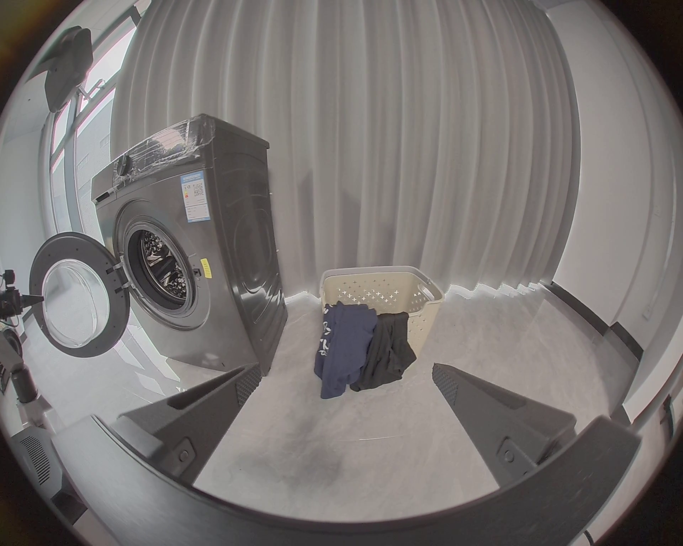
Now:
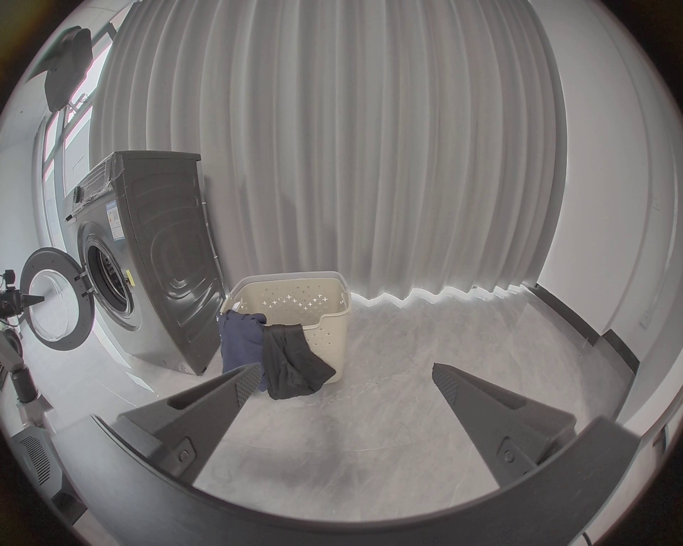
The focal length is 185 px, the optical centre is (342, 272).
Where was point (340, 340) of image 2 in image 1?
[429, 326]
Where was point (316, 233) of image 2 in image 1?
[375, 231]
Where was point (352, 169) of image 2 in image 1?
[412, 173]
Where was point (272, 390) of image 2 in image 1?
[364, 379]
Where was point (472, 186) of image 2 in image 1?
[506, 194]
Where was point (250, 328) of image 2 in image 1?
[367, 317]
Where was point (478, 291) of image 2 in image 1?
[504, 288]
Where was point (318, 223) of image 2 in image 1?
[377, 221]
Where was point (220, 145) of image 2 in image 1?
[282, 137]
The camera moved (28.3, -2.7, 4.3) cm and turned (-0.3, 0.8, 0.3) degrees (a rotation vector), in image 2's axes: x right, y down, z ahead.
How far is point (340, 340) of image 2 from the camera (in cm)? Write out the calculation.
In image 1: (429, 326)
Lens distortion: too large to triangulate
Depth ~ 52.1 cm
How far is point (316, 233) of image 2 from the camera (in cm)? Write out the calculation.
In image 1: (375, 231)
Lens distortion: small
With the camera's turn undone = (375, 231) rotated by (0.3, -0.8, -0.3) degrees = (372, 230)
Disparity in x = 372 - 316 = 56 px
Pixels from centre = 372 - 342 = 30 px
Depth = (focal length * move right - pixels from centre * move ahead) / disparity = (185 * 28.3 - 30 * 4.3) / 56 = (5235.5 - 129) / 56 = 5106.5 / 56 = 91.2 cm
